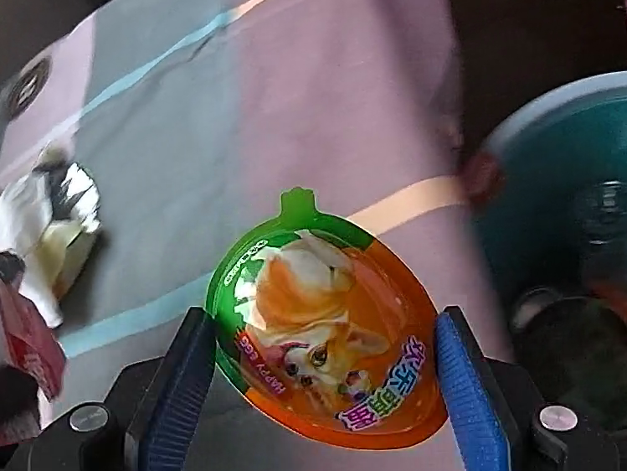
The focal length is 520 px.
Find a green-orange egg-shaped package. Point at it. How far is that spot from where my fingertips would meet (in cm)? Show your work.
Where the fingertips would meet: at (329, 335), depth: about 12.9 cm
Green-orange egg-shaped package: at (324, 335), depth: about 10.7 cm
Ahead = object depth - fingertip depth = 10.7 - 12.9 = -2.2 cm
Right of the fingertips: about -0.1 cm
Down from the fingertips: about -0.6 cm
Straight-line distance = sqrt(ahead^2 + right^2 + down^2) = sqrt((-2.2)^2 + (-0.1)^2 + (-0.6)^2) = 2.3 cm
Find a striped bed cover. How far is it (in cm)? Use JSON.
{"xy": [249, 54], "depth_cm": 33.0}
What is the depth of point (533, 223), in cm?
33.1
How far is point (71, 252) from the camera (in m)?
0.293
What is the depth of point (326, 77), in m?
0.287
